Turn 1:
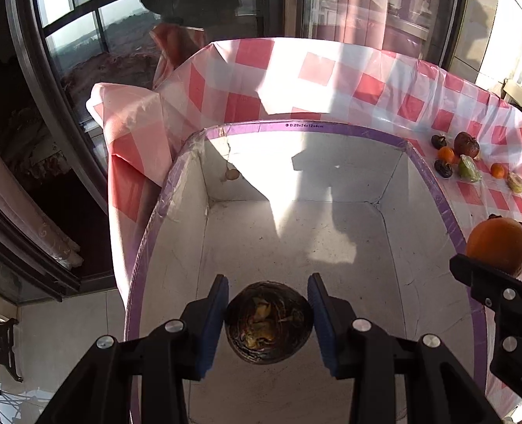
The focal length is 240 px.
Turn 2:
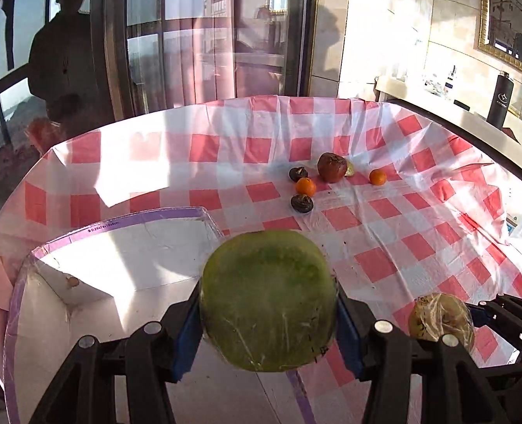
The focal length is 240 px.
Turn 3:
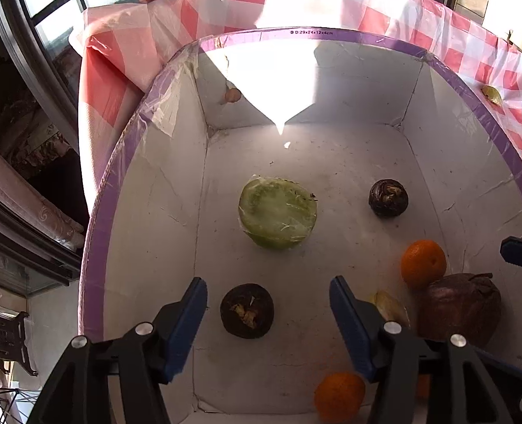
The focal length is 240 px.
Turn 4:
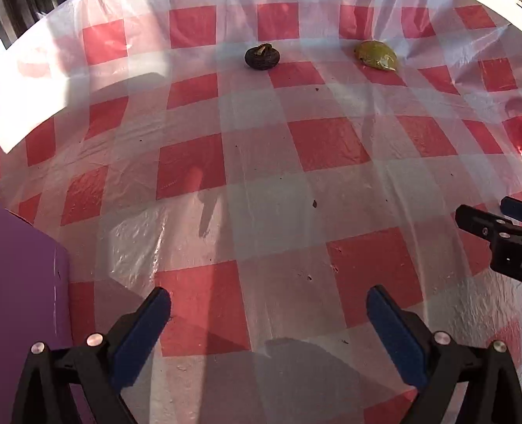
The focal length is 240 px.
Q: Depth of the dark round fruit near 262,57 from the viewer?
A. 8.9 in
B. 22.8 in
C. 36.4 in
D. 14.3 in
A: A
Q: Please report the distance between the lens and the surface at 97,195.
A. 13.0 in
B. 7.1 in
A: B
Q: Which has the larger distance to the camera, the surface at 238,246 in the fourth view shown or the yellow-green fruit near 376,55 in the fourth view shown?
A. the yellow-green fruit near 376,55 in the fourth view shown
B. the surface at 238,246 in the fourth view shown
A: A
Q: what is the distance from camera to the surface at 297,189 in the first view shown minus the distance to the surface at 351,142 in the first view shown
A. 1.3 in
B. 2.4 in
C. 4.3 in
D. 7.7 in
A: B
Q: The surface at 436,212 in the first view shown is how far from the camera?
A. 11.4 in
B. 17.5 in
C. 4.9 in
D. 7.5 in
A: D
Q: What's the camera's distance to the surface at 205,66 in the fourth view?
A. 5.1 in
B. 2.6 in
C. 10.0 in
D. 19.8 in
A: C
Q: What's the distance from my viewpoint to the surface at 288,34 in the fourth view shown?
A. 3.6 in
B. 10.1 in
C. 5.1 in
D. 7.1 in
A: B
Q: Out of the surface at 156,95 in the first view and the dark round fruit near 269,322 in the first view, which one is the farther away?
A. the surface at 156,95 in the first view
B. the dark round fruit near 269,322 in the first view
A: A
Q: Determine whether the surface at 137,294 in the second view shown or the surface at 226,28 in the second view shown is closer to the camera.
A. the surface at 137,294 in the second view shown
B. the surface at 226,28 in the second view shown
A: A
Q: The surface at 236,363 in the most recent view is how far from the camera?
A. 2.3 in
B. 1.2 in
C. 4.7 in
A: C
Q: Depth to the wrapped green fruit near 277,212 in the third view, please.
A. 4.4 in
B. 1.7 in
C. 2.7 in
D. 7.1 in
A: D
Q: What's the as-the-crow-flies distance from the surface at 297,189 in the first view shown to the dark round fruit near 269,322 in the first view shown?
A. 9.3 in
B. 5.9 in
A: A
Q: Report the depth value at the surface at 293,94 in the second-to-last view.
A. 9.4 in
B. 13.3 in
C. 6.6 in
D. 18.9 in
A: A
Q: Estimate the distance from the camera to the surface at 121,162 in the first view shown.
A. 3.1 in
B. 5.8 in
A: B
